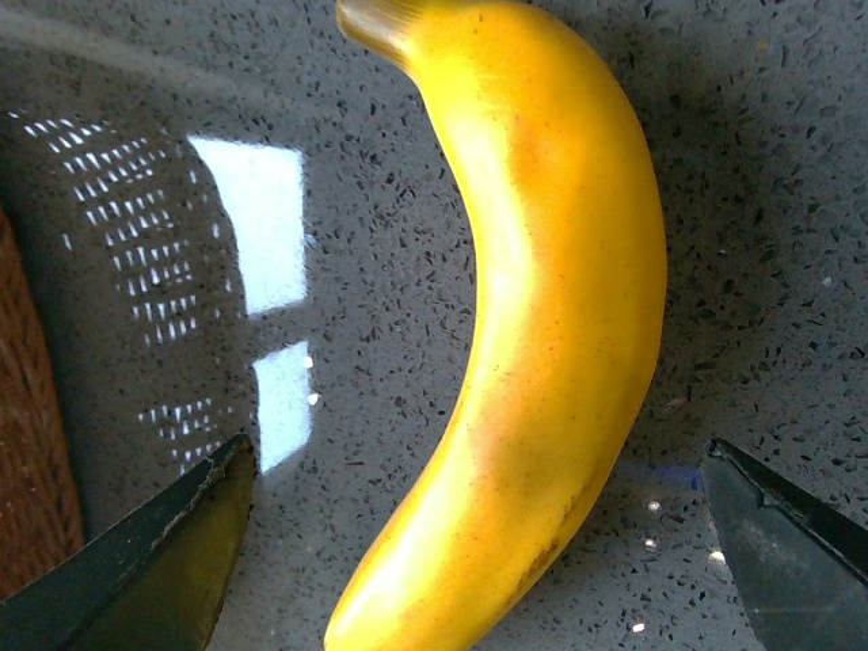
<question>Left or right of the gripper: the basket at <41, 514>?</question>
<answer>left</answer>
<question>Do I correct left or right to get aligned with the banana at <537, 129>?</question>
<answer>right</answer>
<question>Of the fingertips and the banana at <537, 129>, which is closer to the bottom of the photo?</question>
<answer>the fingertips</answer>
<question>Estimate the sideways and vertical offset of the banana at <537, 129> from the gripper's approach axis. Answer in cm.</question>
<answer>right 1.1, up 5.3</answer>
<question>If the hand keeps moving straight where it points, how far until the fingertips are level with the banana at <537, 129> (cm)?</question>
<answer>2.7</answer>
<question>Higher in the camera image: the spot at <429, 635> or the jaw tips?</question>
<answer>the jaw tips</answer>
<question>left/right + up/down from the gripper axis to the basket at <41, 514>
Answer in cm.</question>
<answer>left 15.6, down 9.1</answer>
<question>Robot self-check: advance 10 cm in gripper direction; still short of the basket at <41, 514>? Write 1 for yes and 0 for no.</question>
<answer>0</answer>
